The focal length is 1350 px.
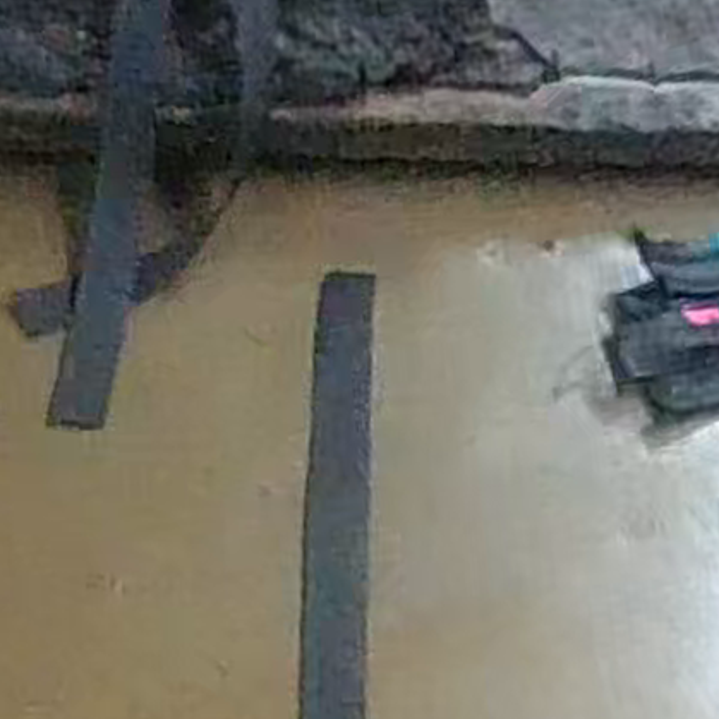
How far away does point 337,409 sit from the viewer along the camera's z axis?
0.400 m

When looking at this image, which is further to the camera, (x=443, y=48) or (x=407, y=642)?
(x=443, y=48)

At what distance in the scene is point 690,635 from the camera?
0.363 m

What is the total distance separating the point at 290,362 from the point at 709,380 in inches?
4.94

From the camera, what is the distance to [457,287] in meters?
0.433

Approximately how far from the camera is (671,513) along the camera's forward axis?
1.266 ft

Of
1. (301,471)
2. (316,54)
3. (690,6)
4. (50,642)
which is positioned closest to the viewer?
(50,642)

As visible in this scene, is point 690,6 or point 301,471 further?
point 690,6

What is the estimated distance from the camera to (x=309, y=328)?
1.368ft

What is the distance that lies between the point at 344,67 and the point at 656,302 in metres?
0.122

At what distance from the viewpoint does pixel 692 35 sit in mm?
472

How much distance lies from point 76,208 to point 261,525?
124 mm

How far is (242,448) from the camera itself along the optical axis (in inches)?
15.42

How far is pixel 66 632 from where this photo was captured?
0.355m

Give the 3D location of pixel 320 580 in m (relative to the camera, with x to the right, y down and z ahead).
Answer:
(-0.011, 0.060, 0.366)

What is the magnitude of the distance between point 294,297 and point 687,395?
122 mm

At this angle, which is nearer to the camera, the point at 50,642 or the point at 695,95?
the point at 50,642

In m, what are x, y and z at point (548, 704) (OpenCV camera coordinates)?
(0.048, 0.088, 0.347)

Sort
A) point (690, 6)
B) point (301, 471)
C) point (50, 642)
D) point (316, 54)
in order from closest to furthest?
point (50, 642)
point (301, 471)
point (316, 54)
point (690, 6)

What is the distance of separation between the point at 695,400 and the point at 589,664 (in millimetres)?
94

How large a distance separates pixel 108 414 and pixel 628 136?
191mm

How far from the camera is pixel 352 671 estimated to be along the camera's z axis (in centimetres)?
34.8

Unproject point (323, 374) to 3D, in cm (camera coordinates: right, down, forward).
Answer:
(-1.1, 0.5, 40.8)
